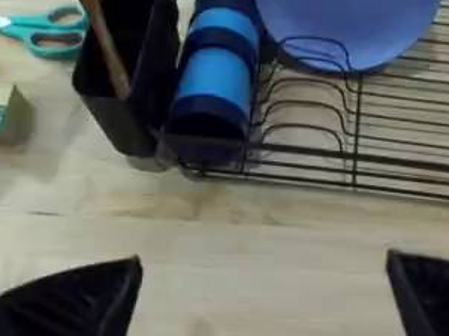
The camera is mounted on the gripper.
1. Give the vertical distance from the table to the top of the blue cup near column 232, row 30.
9.4 cm
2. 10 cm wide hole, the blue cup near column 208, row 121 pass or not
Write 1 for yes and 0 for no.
1
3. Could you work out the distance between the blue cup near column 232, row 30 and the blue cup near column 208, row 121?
9.2 cm
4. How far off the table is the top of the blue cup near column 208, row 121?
9.7 cm
